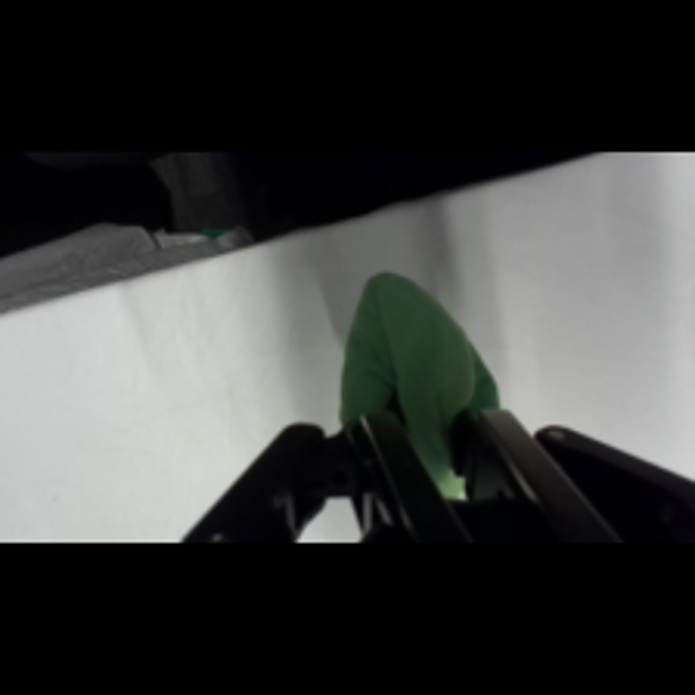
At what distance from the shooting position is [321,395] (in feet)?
0.819

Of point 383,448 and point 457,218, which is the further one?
point 457,218

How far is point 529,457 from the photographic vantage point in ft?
0.296

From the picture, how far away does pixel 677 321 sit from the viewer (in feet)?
0.763

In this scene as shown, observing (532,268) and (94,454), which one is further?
(94,454)

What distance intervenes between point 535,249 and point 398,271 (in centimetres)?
8.3

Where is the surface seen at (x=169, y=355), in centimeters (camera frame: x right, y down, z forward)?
(-11.8, 0.2, 24.6)

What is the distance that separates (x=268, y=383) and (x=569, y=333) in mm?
195

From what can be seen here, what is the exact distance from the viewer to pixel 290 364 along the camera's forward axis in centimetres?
24.5

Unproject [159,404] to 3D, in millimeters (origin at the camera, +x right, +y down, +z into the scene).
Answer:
(-128, 36, 254)

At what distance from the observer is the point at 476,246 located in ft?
0.741

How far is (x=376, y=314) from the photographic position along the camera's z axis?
0.467ft

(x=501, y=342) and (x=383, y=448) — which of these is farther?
(x=501, y=342)

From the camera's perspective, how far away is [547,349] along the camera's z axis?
239mm

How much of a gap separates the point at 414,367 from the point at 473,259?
12.8 cm

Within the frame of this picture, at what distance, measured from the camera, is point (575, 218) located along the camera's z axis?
22.1 centimetres

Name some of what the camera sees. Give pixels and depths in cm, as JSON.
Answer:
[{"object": "green triangle", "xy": [411, 370], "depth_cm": 12.8}]

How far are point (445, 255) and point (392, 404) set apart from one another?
132 millimetres
